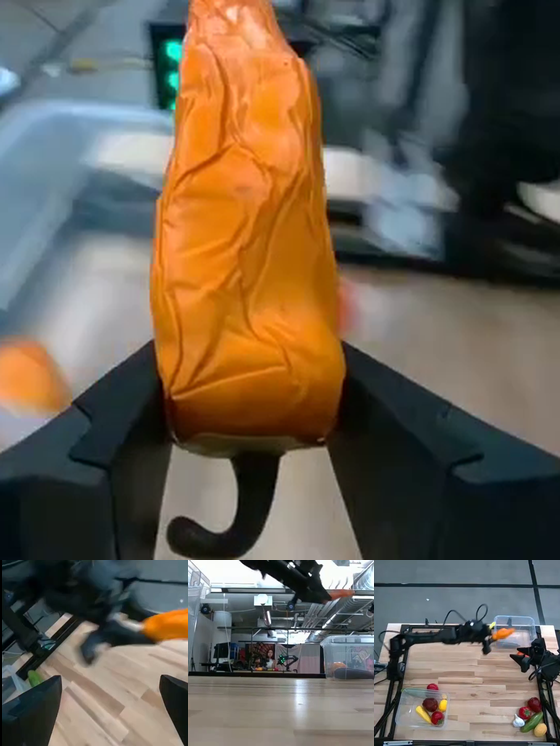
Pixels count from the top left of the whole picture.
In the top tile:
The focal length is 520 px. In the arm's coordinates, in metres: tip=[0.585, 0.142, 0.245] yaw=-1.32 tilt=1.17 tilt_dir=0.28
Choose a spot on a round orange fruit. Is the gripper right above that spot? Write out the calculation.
Round orange fruit: pixel (15, 375)
Where the gripper would land: (252, 365)
Offset right in the picture ≈ -0.145 m
Offset up in the picture ≈ 0.132 m
Picture right, in the arm's axes = (cos(yaw), sin(yaw)) = (cos(-1.32), sin(-1.32)) = (0.248, -0.969)
Picture up, in the arm's axes = (-sin(yaw), cos(yaw)) = (0.969, 0.248)
Move = offset right · picture right + offset up · picture up = -0.145 · (0.248, -0.969) + 0.132 · (0.969, 0.248) = (0.092, 0.173) m
Target = tip + move = (0.585, 0.142) + (0.092, 0.173) = (0.677, 0.315) m
Distance to move = √(0.092² + 0.173²) = 0.196 m
Lined up (within 0.02 m)? 0.196 ≥ 0.02, so no
